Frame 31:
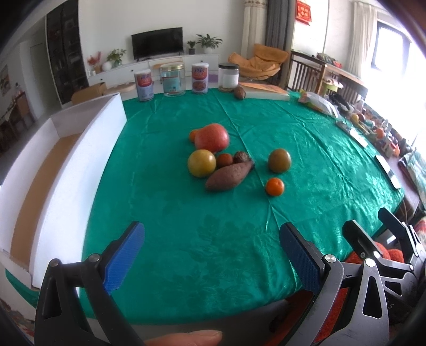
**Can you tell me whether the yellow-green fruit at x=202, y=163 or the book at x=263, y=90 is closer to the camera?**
yellow-green fruit

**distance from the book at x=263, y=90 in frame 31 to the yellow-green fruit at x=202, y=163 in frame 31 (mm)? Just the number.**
486

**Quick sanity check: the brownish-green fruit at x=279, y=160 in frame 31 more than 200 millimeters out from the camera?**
yes

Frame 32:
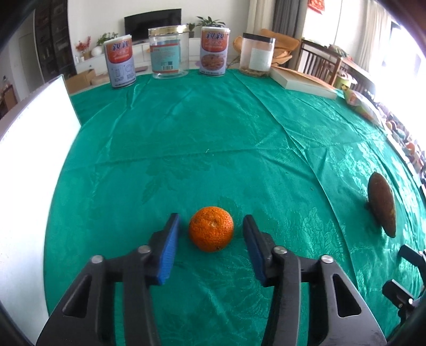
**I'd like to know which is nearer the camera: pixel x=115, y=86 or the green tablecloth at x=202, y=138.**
green tablecloth at x=202, y=138

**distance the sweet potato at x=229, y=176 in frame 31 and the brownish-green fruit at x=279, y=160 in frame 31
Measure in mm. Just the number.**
107

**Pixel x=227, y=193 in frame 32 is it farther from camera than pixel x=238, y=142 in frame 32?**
no

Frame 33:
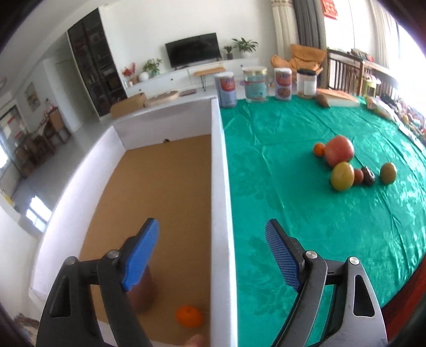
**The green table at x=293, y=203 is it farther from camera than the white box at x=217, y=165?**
yes

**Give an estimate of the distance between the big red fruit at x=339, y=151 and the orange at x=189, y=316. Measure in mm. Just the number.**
334

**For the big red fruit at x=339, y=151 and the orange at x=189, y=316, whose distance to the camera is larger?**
big red fruit

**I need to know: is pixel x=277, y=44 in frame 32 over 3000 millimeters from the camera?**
no

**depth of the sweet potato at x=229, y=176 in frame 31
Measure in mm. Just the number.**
261

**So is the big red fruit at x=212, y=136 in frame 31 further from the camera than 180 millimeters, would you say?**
yes

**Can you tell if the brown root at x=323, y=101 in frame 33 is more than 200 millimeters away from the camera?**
yes

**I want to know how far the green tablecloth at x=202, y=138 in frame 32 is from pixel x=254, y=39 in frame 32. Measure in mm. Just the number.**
313

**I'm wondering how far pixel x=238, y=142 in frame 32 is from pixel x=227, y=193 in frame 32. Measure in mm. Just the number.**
70

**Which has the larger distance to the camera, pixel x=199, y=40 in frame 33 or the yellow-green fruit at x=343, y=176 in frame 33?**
pixel x=199, y=40 in frame 33

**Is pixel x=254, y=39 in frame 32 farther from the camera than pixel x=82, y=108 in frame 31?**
no

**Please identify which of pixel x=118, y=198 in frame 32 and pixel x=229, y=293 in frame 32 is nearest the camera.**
pixel x=229, y=293 in frame 32

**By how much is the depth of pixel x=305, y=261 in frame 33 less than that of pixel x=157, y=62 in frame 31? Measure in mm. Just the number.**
2047

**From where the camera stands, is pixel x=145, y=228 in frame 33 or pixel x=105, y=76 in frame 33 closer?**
pixel x=145, y=228 in frame 33

